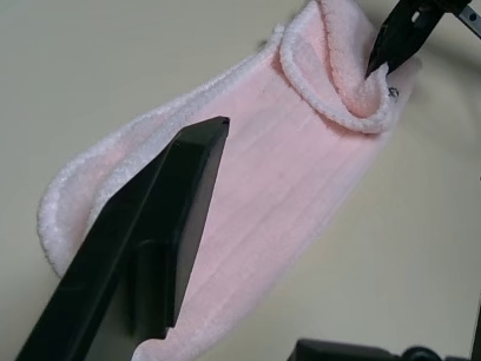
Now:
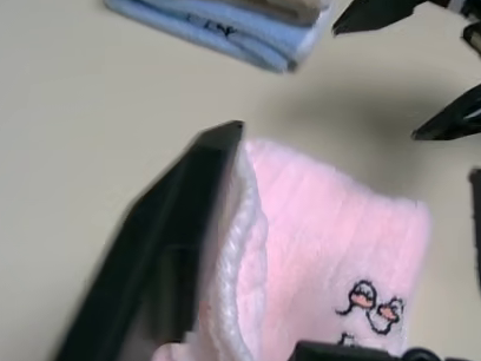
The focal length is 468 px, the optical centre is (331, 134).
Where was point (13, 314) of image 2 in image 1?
[166, 44]
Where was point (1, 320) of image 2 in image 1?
[160, 44]
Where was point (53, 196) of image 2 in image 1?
[187, 0]
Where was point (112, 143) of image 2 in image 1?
out of view
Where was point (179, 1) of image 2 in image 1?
out of view
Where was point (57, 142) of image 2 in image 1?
out of view
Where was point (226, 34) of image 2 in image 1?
out of view
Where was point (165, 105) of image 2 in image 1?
out of view
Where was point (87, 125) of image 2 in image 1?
out of view
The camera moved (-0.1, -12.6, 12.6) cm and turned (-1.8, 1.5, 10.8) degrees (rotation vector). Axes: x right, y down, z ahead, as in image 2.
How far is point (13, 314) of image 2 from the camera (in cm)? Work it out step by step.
Match in image 1: (166, 44)
Lens distortion: small
Corrected for the turn = (166, 44) rotated by (1.8, -1.5, -10.8) degrees = (136, 62)
Shift in y = 62 - 314 = -252 px
Pixels from centre = 62 - 134 = -72 px
Depth = (focal length * move down - pixels from centre * move ahead) / shift = (468 * (-12.6) - (-72) * 12.6) / (-252) = (-5896.8 - (-907.2)) / (-252) = -4989.6 / (-252) = 19.8 cm
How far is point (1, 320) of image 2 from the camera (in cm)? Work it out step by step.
Match in image 1: (160, 44)
Lens distortion: small
Corrected for the turn = (160, 44) rotated by (1.8, -1.5, -10.8) degrees = (130, 63)
Shift in y = 63 - 320 = -257 px
Pixels from centre = 63 - 134 = -71 px
Depth = (focal length * move down - pixels from centre * move ahead) / shift = (468 * (-12.6) - (-71) * 12.6) / (-257) = (-5896.8 - (-894.6)) / (-257) = -5002.2 / (-257) = 19.5 cm
